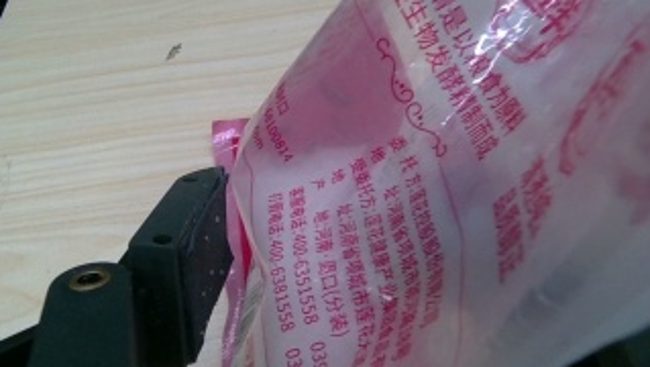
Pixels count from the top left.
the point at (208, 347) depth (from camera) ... 148 millimetres.
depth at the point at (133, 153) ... 204 millimetres.
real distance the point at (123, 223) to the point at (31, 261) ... 37 millimetres.
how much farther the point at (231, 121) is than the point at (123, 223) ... 34 millimetres.
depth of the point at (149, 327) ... 77 millimetres.
